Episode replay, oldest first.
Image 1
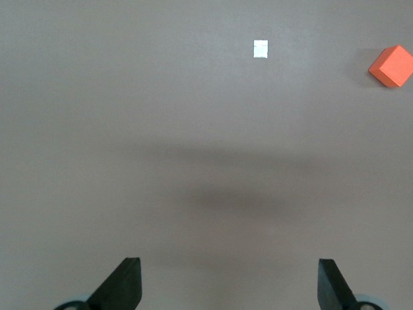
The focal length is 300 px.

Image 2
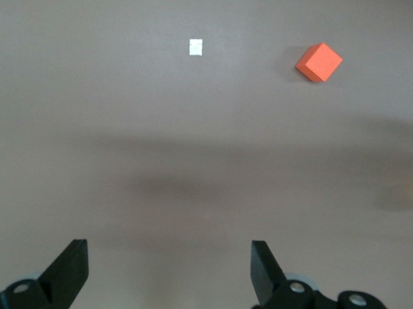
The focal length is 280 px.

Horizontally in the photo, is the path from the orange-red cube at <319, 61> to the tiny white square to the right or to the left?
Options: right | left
left
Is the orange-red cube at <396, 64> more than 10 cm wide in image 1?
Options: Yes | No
No
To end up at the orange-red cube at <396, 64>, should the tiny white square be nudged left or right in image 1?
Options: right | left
right
